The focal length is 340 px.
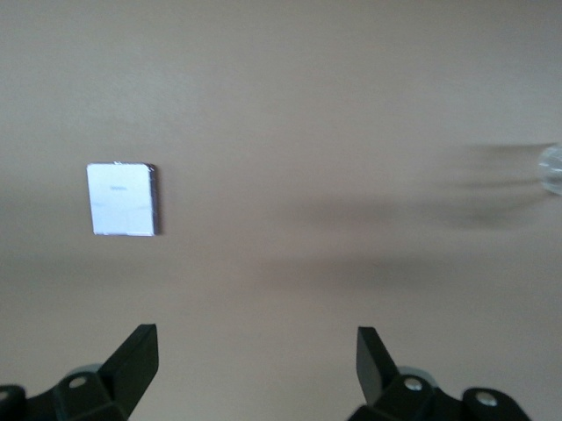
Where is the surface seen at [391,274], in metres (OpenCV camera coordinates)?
(0.137, 0.079, 0.431)

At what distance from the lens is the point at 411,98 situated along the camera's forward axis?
1.286 ft

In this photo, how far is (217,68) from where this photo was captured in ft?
1.27

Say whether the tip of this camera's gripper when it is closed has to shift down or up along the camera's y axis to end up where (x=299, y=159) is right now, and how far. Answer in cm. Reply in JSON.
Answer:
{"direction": "up", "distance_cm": 12.2}

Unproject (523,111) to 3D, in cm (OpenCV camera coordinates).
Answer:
(28.2, -11.7, 39.4)

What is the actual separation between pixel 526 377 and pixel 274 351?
0.34 m

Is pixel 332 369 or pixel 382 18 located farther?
pixel 332 369

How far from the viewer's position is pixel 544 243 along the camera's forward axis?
16.68 inches

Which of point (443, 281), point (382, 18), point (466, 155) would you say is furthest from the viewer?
point (443, 281)

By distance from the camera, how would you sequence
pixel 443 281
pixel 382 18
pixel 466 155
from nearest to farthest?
pixel 382 18
pixel 466 155
pixel 443 281

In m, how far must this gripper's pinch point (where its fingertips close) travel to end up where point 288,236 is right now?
0.26

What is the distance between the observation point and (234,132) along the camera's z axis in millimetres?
399

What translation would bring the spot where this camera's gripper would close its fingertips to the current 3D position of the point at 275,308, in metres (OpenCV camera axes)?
(0.001, 0.065, 0.276)

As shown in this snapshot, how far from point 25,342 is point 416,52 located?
0.61 metres

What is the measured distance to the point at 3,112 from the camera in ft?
1.30

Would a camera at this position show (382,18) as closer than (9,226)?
Yes

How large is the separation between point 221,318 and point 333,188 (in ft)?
0.73

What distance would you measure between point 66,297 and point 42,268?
47 millimetres

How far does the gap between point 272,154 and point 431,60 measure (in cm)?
21.1

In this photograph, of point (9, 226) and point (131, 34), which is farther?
point (9, 226)

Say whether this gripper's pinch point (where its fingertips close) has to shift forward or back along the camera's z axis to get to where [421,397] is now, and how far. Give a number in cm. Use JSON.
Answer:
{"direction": "back", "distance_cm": 6.6}

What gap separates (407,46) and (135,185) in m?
0.35

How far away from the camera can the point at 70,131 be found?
39.9cm

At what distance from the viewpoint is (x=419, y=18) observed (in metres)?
0.38

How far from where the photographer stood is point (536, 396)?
464 mm

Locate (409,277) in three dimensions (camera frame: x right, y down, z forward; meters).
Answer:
(0.161, 0.084, 0.432)

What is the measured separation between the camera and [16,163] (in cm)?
40.7
